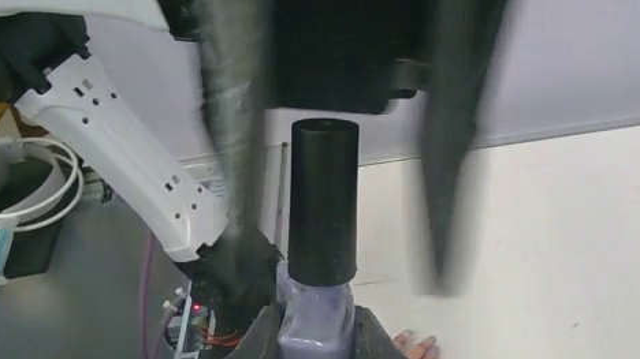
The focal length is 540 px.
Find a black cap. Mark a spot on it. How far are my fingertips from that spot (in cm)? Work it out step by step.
Where the fingertips would meet: at (319, 321), depth ≈ 14.9 cm
Black cap: at (324, 142), depth ≈ 10.5 cm
Ahead = object depth − fingertip depth = 10.5 − 14.9 = -4.4 cm
Right of the fingertips ≈ 0.1 cm
Down from the fingertips ≈ -4.0 cm
Straight-line distance = √(ahead² + right² + down²) = √((-4.4)² + 0.1² + (-4.0)²) = 5.9 cm
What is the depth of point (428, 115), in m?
0.136
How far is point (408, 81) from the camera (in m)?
0.162
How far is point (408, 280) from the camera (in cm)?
62.2
